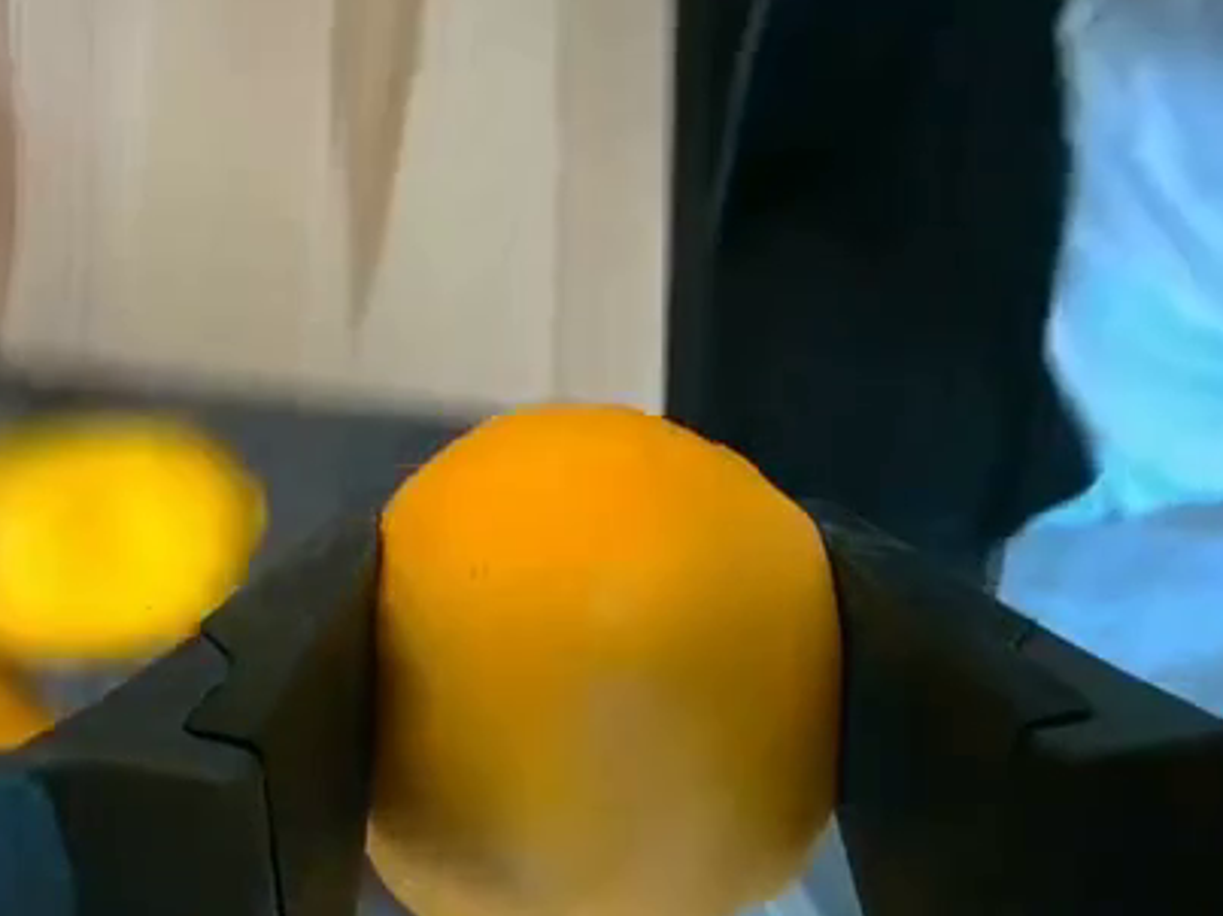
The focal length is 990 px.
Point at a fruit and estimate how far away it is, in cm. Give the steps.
Pixel: (608, 650)
Endpoints: (380, 665), (839, 665)
Size in pixels = 839 − 380 = 459 px
Actual size ≈ 4.0 cm
Depth = focal length × actual size / size in pixels = 990 × 4.0 / 459 = 8.6 cm
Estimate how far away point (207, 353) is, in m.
0.25
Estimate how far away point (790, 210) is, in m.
0.39
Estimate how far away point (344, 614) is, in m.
0.08
